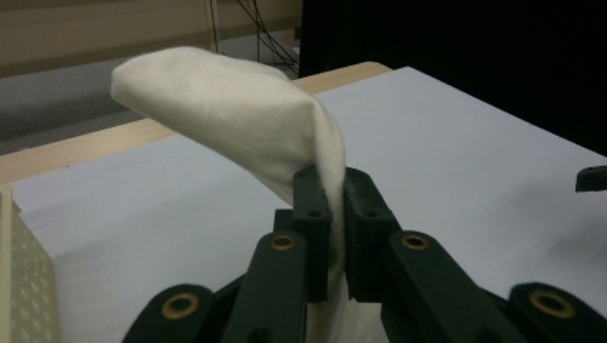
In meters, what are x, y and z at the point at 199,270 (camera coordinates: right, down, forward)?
(-0.091, 0.087, 0.273)

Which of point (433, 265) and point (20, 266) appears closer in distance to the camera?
point (433, 265)

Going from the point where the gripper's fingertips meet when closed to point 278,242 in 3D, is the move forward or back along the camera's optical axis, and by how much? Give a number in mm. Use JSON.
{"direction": "back", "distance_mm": 41}

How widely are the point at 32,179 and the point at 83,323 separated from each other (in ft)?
0.690

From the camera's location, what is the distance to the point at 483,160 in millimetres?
412

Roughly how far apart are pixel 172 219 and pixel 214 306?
28.3cm

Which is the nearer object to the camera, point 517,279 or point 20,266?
point 20,266

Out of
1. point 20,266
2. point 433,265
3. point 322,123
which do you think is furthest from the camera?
point 20,266

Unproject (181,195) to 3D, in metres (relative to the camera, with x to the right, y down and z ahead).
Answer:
(-0.134, 0.025, 0.340)

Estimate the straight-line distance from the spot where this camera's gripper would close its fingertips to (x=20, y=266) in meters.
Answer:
0.226

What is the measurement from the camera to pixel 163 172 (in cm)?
36.6

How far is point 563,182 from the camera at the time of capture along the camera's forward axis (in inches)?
15.18

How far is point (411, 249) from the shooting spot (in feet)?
0.222

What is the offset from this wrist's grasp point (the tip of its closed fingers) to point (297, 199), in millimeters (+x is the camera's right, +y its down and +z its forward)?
(-11, 0, -27)

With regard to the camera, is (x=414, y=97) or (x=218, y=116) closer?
(x=218, y=116)

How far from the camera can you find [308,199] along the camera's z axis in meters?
0.087

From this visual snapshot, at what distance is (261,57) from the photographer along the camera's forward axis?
85.73 inches

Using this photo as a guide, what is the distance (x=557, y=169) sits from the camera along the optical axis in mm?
405

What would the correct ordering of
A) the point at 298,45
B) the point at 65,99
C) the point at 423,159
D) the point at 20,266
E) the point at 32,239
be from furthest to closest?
1. the point at 298,45
2. the point at 65,99
3. the point at 423,159
4. the point at 32,239
5. the point at 20,266

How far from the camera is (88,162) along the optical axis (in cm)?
37.5

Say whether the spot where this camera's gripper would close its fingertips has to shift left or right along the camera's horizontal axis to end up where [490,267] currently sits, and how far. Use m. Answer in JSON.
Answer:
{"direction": "right", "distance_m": 0.166}

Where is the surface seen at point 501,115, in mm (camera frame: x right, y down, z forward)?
(326, -94, 507)

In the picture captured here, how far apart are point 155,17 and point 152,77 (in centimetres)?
161.2

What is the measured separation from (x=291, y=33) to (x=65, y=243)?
8.521 ft

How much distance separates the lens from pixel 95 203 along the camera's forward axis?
325 mm

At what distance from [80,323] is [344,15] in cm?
144.5
